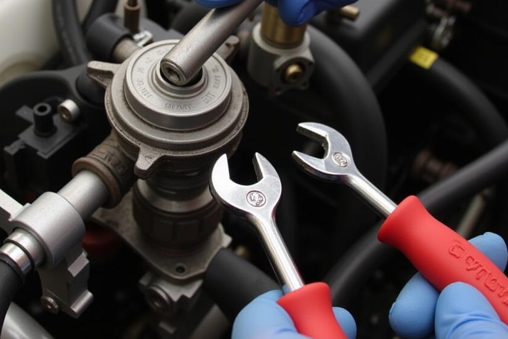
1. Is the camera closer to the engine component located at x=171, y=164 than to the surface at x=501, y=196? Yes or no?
yes
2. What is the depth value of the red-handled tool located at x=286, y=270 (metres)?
0.437 m
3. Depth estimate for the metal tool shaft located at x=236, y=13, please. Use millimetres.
478 mm
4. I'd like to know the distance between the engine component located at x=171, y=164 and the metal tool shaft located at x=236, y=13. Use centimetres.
8.3 cm
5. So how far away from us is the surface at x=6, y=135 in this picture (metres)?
0.596 m
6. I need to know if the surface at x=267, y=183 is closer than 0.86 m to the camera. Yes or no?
yes
